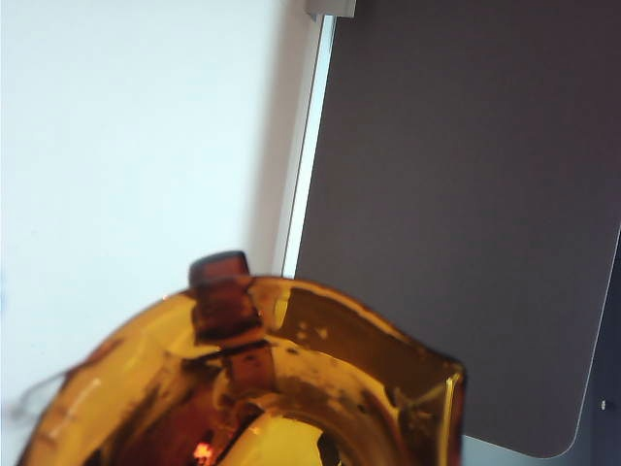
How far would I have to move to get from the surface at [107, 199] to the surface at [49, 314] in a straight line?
7.5cm.

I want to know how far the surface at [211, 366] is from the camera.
8.8cm.

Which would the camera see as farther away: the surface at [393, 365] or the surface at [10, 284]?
The surface at [10, 284].

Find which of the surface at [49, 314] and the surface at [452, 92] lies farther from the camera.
The surface at [452, 92].

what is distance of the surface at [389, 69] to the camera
49.4cm.

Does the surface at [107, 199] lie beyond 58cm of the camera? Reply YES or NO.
NO.

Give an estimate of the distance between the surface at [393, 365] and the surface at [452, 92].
44.5cm.

